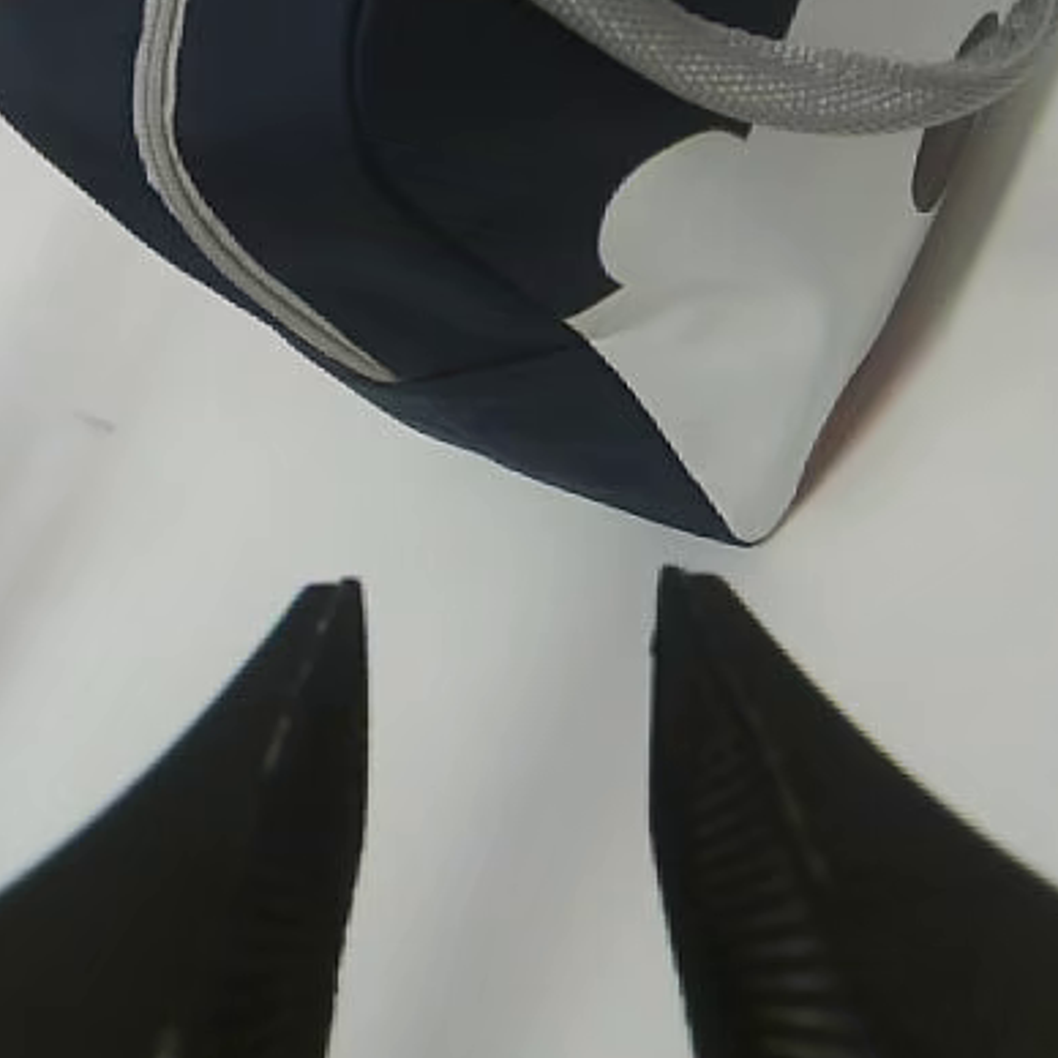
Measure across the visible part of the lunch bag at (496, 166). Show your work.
Physical span ≈ 21.5 cm
Edge pixels: (58, 166), (933, 166)
Apparent span = 933 - 58 = 875 px
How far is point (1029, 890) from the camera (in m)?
0.073
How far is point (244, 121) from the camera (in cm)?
25.1
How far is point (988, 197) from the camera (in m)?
0.380
